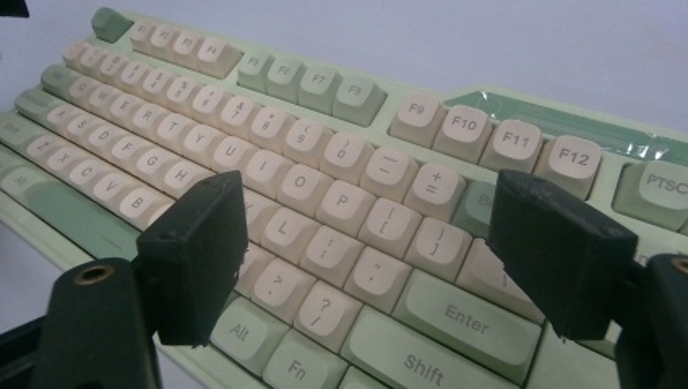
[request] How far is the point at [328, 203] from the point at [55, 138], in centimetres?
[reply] 15.4
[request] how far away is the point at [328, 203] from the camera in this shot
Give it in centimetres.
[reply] 13.2
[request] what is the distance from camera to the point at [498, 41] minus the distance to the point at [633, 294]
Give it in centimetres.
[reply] 14.1
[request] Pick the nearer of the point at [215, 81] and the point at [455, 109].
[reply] point at [455, 109]
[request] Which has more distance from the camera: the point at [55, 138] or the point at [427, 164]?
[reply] point at [55, 138]
